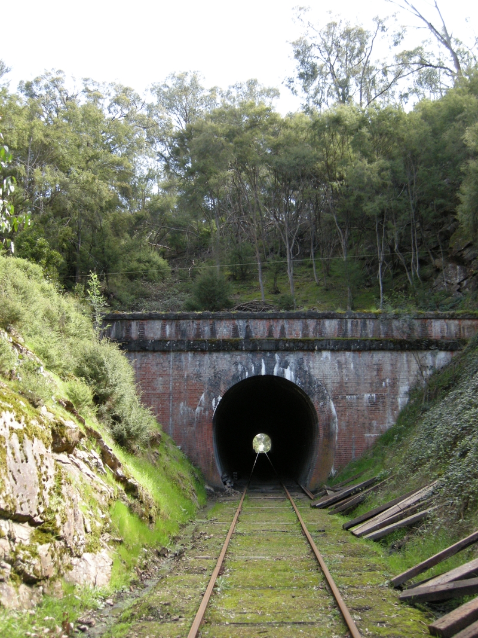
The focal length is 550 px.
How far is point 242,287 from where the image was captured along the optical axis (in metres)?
31.9

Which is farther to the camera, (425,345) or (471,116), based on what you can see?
(471,116)

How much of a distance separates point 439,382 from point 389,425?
1779 mm

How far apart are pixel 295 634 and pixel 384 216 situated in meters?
22.9

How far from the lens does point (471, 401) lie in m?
10.7

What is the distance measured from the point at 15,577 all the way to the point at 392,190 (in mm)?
23966

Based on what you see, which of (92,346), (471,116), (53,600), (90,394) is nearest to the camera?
(53,600)

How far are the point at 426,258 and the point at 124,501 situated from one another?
898 inches

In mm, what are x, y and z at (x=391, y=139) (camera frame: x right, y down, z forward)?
(6987, -8236, 25062)

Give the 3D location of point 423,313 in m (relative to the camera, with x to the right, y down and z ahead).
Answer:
(5.28, -0.15, 15.58)

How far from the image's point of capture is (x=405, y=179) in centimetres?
2531

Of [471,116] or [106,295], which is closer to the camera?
[471,116]

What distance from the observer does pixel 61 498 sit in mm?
6184

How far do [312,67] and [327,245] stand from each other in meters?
11.7

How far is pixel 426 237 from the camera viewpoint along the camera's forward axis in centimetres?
2747

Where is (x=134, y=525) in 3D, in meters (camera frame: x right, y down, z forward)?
(-1.50, 2.96, 7.84)

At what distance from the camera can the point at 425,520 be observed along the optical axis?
8.16m

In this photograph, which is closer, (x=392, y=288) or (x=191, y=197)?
(x=392, y=288)

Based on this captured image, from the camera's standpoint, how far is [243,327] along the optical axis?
15469 millimetres

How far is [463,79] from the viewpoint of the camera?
24406mm

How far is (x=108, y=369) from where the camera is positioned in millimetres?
10617

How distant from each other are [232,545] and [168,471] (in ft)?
11.5

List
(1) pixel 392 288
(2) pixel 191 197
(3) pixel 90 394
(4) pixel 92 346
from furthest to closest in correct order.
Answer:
(2) pixel 191 197 > (1) pixel 392 288 > (4) pixel 92 346 > (3) pixel 90 394
